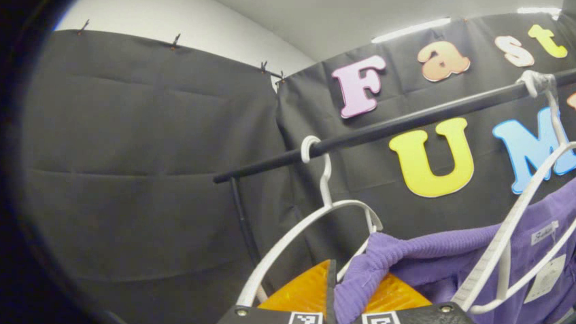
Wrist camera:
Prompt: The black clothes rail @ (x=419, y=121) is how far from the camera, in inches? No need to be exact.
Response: Around 7 in

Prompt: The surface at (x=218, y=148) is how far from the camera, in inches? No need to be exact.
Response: Around 33 in

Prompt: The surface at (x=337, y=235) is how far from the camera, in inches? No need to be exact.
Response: Around 33 in

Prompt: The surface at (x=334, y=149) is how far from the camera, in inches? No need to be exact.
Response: Around 9 in

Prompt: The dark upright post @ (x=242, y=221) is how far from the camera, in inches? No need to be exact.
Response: Around 13 in

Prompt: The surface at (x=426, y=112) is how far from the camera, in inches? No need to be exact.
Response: Around 6 in

